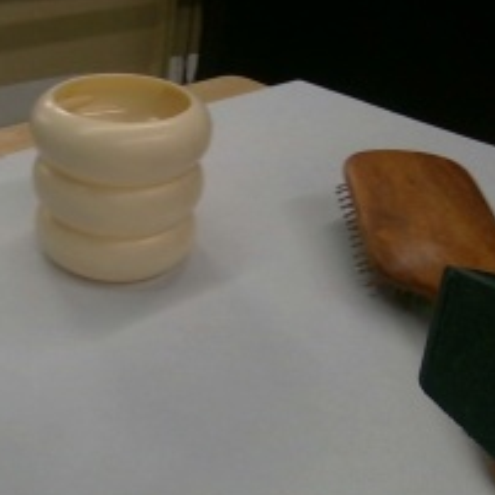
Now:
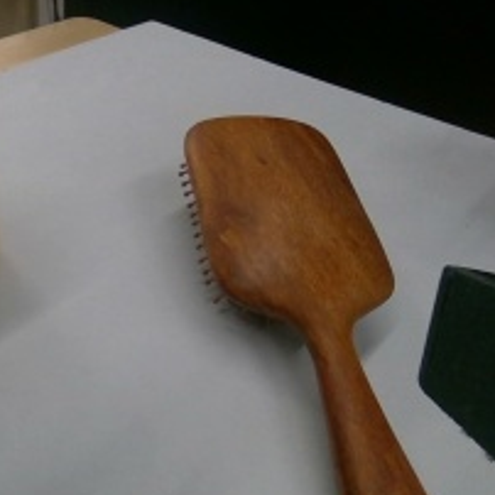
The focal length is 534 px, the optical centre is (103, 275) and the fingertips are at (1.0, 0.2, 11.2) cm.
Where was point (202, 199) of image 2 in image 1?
[360, 208]
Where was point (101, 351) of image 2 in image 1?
[276, 311]
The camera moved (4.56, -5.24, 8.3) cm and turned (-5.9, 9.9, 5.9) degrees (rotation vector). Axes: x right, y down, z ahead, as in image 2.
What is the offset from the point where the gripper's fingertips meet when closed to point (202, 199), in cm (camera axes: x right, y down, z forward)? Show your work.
In image 1: (360, 208)
Lens distortion: small
Without the rotation = (360, 208) rotated by (5.9, -9.9, -5.9) degrees = (248, 137)
Shift in y = 137 − 199 = -62 px
Pixels from centre = 137 − 275 = -138 px
Depth = (focal length × move down − pixels from centre × move ahead) / shift = (534 × (-5.24) − (-138) × 8.3) / (-62) = (-2798.16 − (-1145.4)) / (-62) = -1652.76 / (-62) = 26.7 cm
Right of the camera = (x − centre x) × depth / focal length = (202 − 103) × 26.7 / 534 = 4.9 cm
Down from the camera = (y − centre y) × depth / focal length = (199 − 275) × 26.7 / 534 = -3.8 cm
Offset = (right, down, depth) − fingertips = (4.9, -3.8, 26.7) − (1.0, 0.2, 11.2) = (3.9, -4.0, 15.5) cm
Would closing now pinch that exact spot? no
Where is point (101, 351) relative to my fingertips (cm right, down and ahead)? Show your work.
In image 1: (276, 311)
Lens distortion: small
Without the rotation = (276, 311) rotated by (5.9, -9.9, -5.9) degrees = (178, 243)
Shift in y = 243 − 351 = -108 px
Pixels from centre = 243 − 275 = -32 px
Depth = (focal length × move down − pixels from centre × move ahead) / shift = (534 × (-5.24) − (-32) × 8.3) / (-108) = (-2798.16 − (-265.6)) / (-108) = -2532.56 / (-108) = 23.4 cm
Right of the camera = (x − centre x) × depth / focal length = (101 − 103) × 23.4 / 534 = -0.1 cm
Down from the camera = (y − centre y) × depth / focal length = (351 − 275) × 23.4 / 534 = 3.3 cm
Offset = (right, down, depth) − fingertips = (-0.1, 3.3, 23.4) − (1.0, 0.2, 11.2) = (-1.1, 3.1, 12.2) cm
Would closing now pinch that exact spot? no
